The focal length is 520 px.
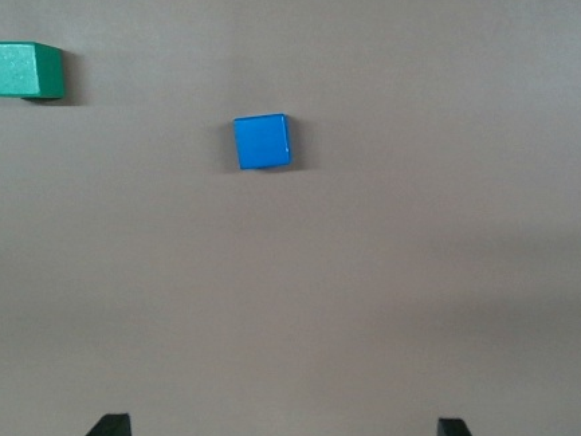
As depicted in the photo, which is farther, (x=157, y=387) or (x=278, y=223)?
(x=157, y=387)

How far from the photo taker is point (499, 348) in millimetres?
587

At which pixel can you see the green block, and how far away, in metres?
(23, 67), 0.509 metres

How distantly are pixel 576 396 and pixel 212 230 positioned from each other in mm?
475

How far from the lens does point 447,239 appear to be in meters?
0.568

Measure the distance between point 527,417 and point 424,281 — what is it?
0.724 ft

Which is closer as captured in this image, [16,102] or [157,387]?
[16,102]

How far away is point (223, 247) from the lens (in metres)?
0.582

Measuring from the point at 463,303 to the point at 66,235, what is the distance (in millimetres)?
452

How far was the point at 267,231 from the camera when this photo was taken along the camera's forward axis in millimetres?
576

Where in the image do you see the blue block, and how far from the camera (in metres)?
(263,140), 0.512 metres

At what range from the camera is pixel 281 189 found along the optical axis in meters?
0.568

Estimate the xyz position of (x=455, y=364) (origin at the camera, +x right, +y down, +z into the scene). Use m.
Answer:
(0.195, 0.173, 0.593)

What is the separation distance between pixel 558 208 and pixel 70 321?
1.857 feet

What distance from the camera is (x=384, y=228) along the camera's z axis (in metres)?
0.570

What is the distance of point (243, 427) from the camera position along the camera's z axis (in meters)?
0.620

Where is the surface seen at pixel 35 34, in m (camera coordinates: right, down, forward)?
(-0.259, -0.187, 0.552)

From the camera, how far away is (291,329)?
23.43 inches
